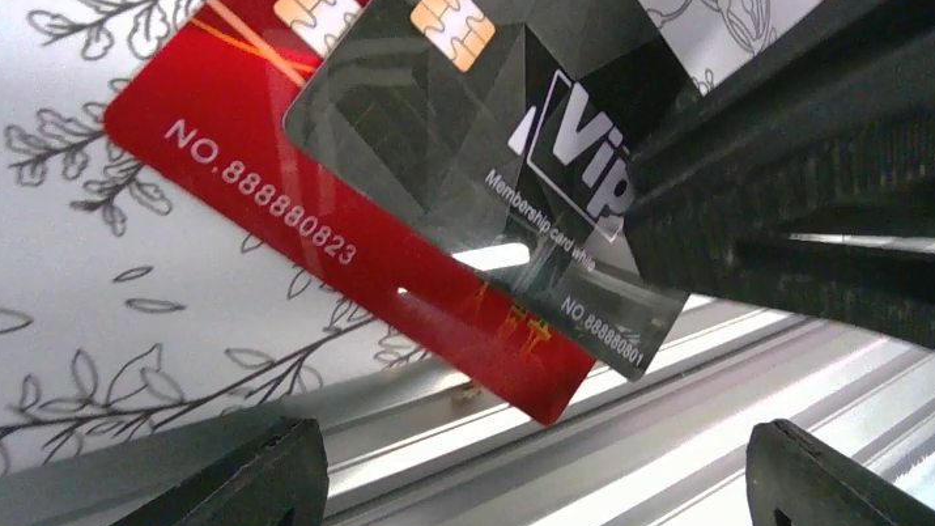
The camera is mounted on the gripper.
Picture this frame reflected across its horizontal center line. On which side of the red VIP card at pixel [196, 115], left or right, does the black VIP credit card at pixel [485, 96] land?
right
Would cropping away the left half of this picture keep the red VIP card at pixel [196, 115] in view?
no
